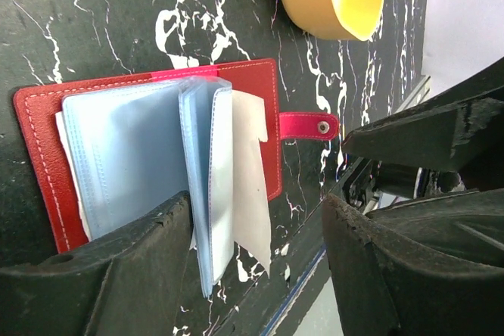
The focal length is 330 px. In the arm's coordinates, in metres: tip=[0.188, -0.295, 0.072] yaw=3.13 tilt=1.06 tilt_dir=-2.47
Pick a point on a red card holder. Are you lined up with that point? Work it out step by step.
Red card holder: at (250, 75)
Going straight down, the gripper lands at: (234, 190)
Error right in the picture ≈ 0.066 m
Error up in the picture ≈ 0.050 m
Picture right, in the arm's axes = (cos(yaw), sin(yaw)) = (cos(3.13), sin(3.13)) = (-1.000, 0.012)
Picture up, in the arm's axes = (-sin(yaw), cos(yaw)) = (-0.012, -1.000)
Move = error right * picture right + error up * picture up = 0.066 * (-1.000, 0.012) + 0.050 * (-0.012, -1.000) = (-0.067, -0.049) m
Goal = tip + move = (0.188, -0.295) + (-0.067, -0.049) = (0.121, -0.344) m
Distance to move = sqrt((-0.067)^2 + (-0.049)^2) = 0.083 m
Lined up (within 0.02 m)? 0.083 >= 0.02, so no
